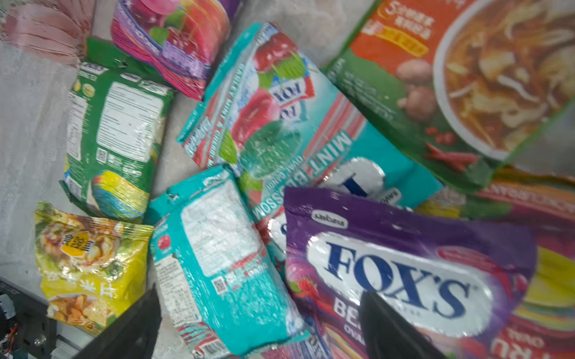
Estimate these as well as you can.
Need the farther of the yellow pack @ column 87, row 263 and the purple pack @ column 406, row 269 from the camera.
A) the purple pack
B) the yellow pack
B)

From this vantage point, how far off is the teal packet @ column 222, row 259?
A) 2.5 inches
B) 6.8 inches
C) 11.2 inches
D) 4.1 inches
B)

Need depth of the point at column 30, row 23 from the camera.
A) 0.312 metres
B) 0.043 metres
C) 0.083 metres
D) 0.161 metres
D)

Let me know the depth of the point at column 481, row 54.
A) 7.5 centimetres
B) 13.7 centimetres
B)

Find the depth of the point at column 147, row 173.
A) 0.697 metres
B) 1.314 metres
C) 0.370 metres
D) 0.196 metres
D)

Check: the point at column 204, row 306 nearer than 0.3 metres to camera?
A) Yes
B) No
A)

